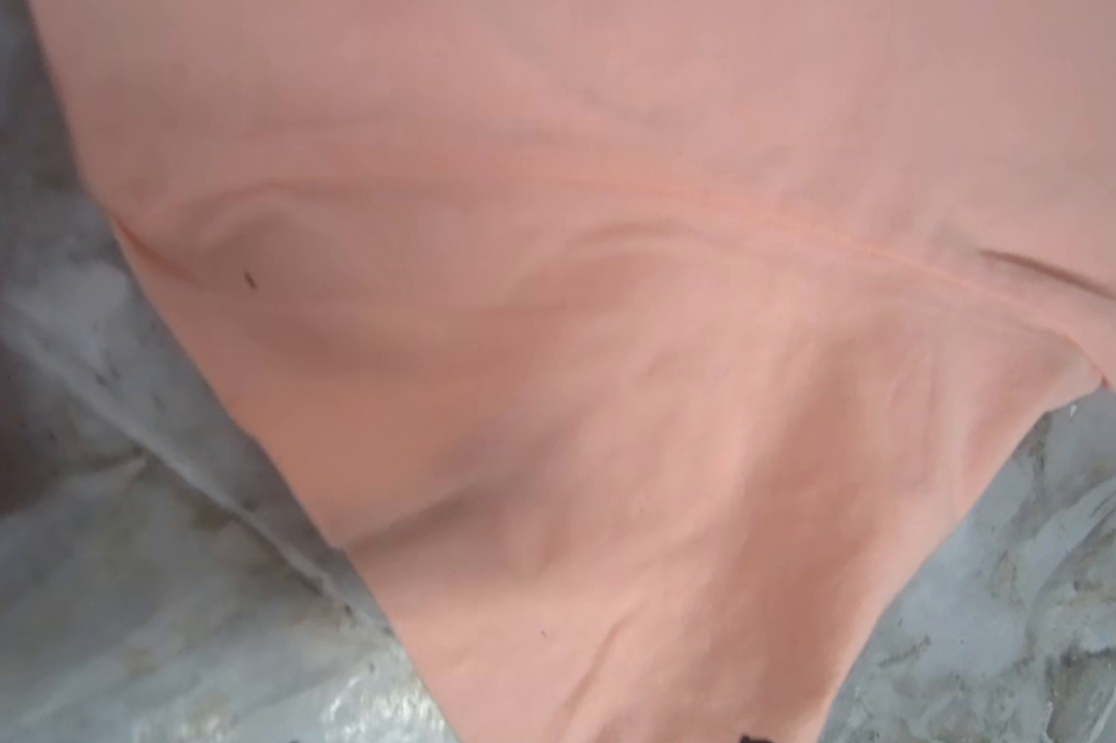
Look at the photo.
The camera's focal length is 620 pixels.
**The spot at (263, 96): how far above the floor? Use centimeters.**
0.0 cm

